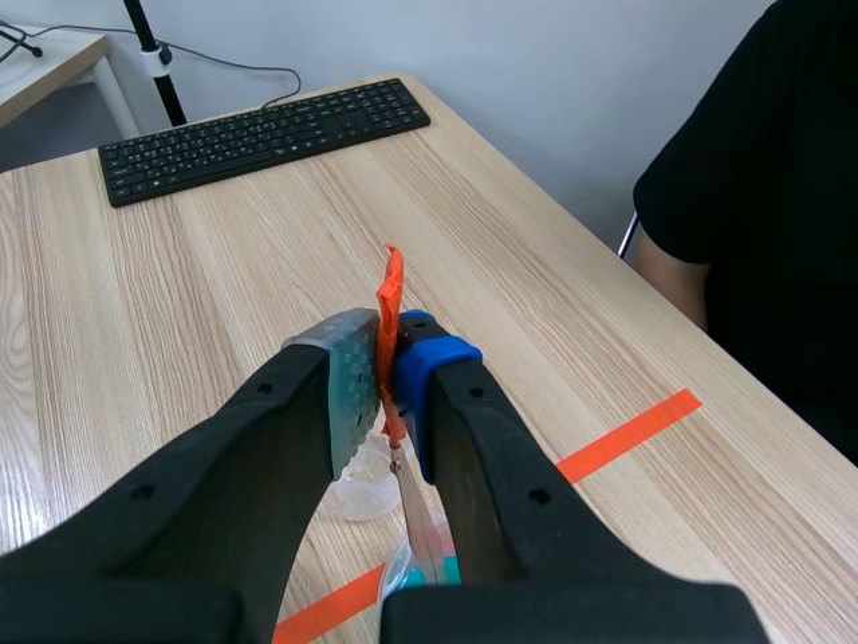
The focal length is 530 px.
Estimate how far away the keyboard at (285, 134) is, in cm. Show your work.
True size ≈ 42.2 cm
Edge pixels: (104, 178), (418, 103)
Size in pixels = √((418 − 104)² + (178 − 103)²) = 323 px
Distance from the camera = focal length × true size ÷ size in pixels = 530 × 42.2 ÷ 323 = 69.2 cm
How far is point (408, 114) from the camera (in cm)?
73.7
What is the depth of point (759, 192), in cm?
49.1
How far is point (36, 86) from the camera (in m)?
0.803
